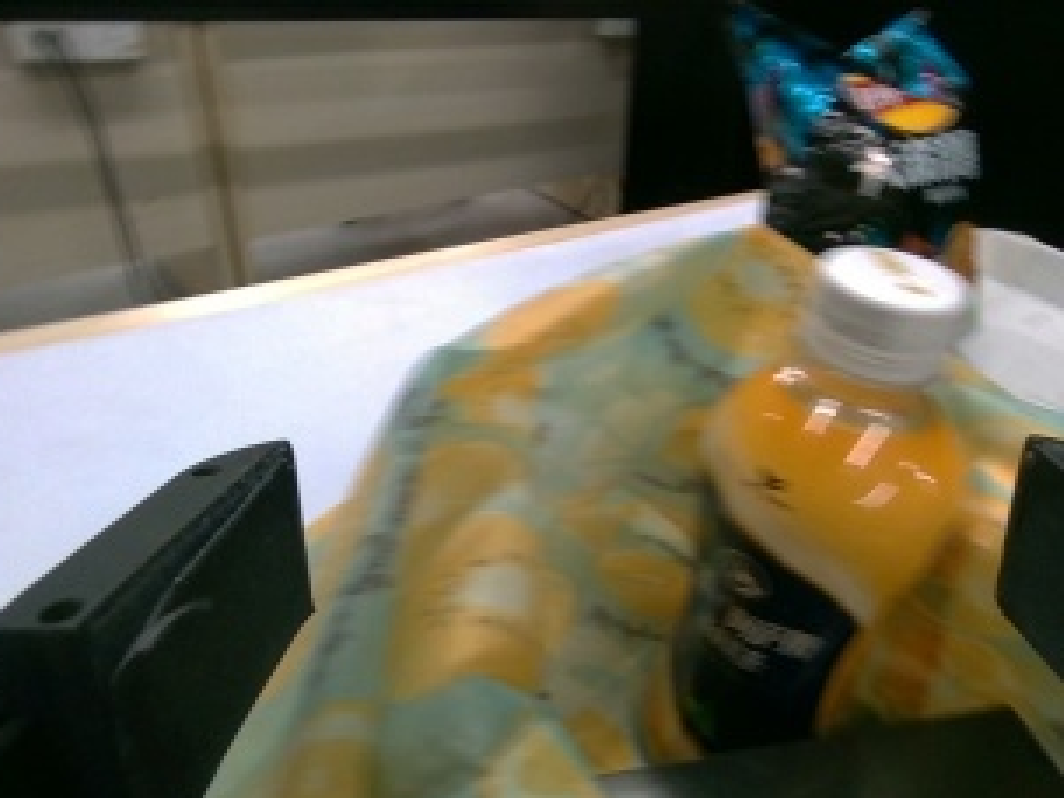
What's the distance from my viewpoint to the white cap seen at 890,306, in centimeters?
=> 14.5 centimeters.
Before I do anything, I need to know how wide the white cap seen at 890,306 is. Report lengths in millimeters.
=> 32 millimeters.
